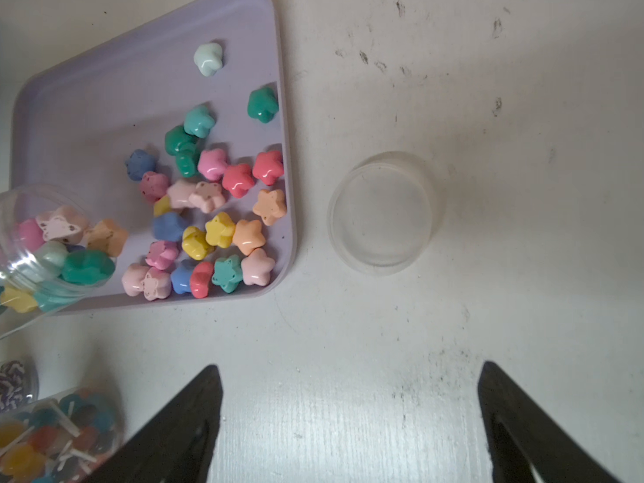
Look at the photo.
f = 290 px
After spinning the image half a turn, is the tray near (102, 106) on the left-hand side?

No.

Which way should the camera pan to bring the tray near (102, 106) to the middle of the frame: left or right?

Left.

